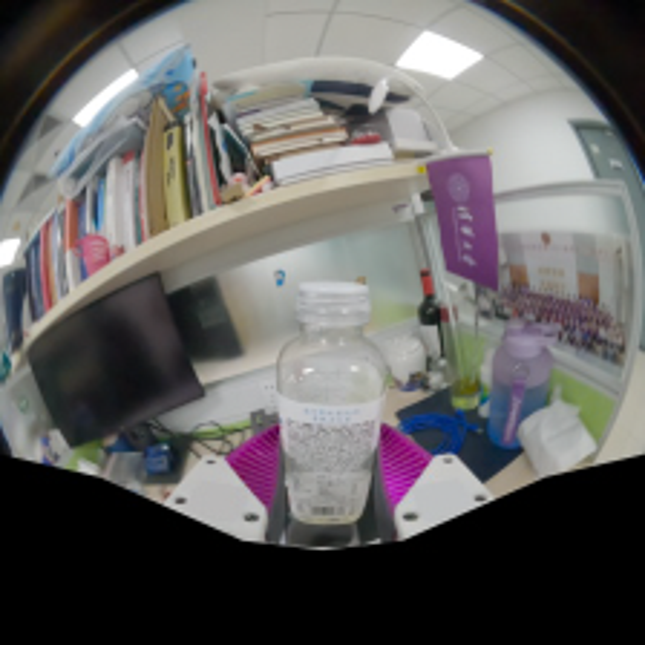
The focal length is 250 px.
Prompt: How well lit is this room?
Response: Brightly lit by ceiling lights.

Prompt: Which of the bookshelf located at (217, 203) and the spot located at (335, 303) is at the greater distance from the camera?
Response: the bookshelf

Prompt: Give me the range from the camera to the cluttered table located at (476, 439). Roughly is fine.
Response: 36 cm

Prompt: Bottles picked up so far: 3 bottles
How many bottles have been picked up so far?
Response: 3 bottles

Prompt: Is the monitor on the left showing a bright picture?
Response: No, its screen is dark.

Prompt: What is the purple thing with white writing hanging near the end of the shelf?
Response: It is a small purple flag or pennant with white writing on it.

